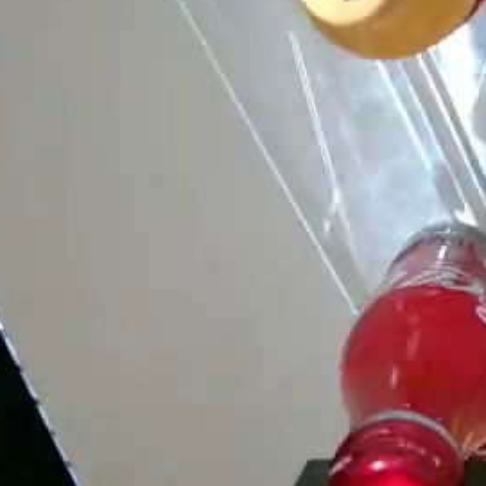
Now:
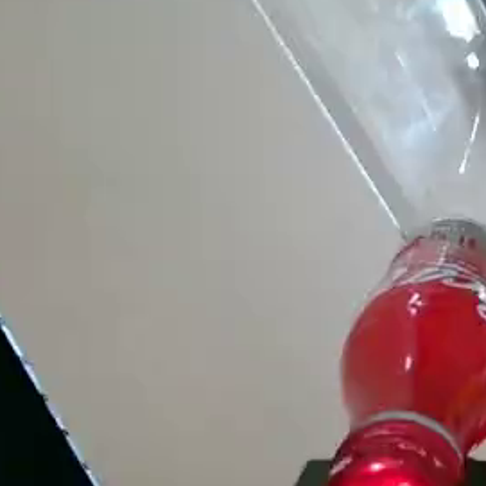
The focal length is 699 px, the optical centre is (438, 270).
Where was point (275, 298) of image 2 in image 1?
[237, 301]
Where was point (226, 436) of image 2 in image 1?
[183, 420]
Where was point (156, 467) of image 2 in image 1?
[117, 442]
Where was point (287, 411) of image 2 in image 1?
[240, 403]
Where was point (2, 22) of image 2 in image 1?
[10, 34]
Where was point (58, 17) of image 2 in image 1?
[61, 35]
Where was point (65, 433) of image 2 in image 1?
[35, 403]
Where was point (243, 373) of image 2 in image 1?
[202, 365]
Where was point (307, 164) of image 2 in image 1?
[274, 187]
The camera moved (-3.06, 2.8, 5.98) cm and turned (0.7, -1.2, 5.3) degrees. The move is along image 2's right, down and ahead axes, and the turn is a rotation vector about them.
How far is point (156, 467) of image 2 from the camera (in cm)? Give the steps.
Same point in image 1: (117, 442)
Lens distortion: small
Without the rotation = (117, 442) rotated by (-0.7, 1.2, -5.3) degrees = (151, 478)
Parallax in y = 478 − 467 = 11 px
Pixels from centre = 478 − 270 = 208 px
Depth = (focal length × move down − pixels from centre × move ahead) / parallax = (699 × 2.8 − 208 × 5.98) / 11 = (1957.2 − 1243.84) / 11 = 713.36 / 11 = 64.9 cm
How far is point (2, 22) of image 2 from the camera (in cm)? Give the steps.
Same point in image 1: (10, 34)
Lens distortion: too large to triangulate
Depth by eye ≈ 47.8 cm
